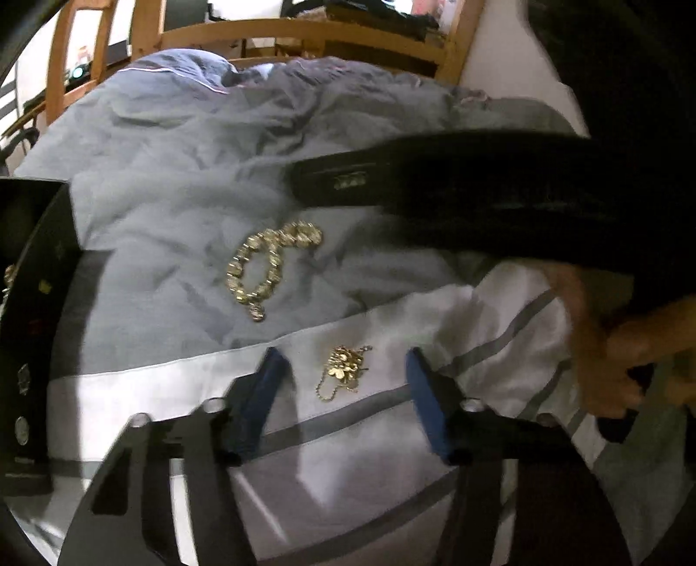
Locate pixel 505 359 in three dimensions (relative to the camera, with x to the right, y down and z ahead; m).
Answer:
(0.095, 0.042, 0.137)

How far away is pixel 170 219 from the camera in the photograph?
142 mm

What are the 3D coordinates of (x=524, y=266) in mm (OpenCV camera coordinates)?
(148, -20, 188)

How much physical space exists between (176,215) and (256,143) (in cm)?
13.7

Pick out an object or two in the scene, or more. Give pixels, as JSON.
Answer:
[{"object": "small gold chain", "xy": [343, 370]}]

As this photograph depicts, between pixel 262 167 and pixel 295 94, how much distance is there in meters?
0.219

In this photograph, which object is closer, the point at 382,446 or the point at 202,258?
the point at 382,446

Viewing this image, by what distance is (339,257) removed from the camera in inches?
6.36

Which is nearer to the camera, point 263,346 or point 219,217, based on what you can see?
point 263,346

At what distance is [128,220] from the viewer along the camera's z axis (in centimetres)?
13.6

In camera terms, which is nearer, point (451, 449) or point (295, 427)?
point (451, 449)

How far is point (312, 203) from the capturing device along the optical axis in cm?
9.6

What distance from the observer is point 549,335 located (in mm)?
150

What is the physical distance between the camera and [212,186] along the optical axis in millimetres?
155

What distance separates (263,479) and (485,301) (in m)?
0.168

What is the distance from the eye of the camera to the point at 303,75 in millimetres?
340

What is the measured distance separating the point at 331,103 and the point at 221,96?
22.3 centimetres

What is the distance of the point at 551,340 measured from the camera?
5.84 inches
